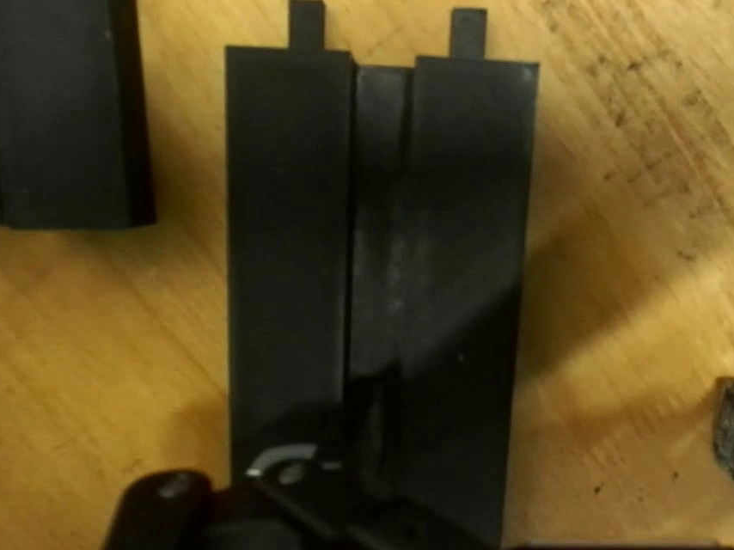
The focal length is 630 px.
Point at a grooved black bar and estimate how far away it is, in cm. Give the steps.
Pixel: (288, 87)
Opposite edges: (289, 51), (289, 414)
Apparent span = 414 - 51 = 363 px
True span ≈ 8.1 cm
Distance = focal length * true span / apparent span = 630 * 8.1 / 363 = 14.1 cm
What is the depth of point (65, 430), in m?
0.157
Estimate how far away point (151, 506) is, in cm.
10.1
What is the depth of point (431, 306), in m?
0.146
